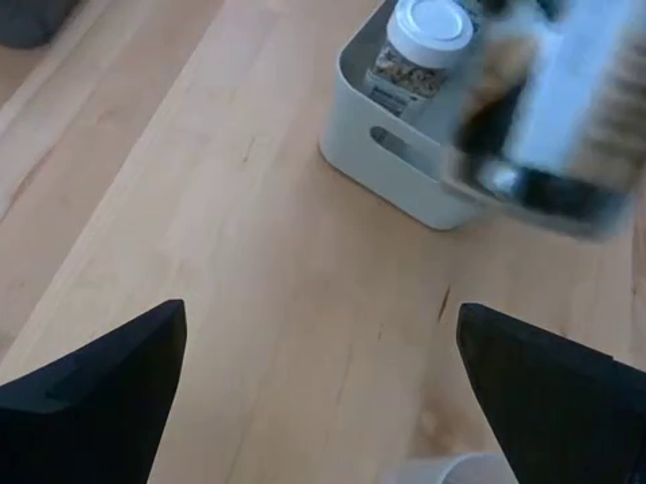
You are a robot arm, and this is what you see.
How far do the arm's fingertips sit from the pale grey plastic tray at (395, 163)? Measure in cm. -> Roughly 19.5 cm
